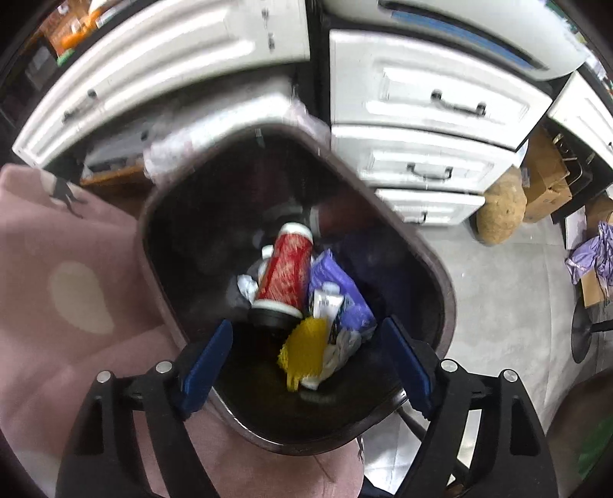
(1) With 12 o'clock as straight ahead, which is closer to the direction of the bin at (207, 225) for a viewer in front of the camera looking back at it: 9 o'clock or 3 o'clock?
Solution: 3 o'clock
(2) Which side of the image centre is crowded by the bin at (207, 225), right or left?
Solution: left
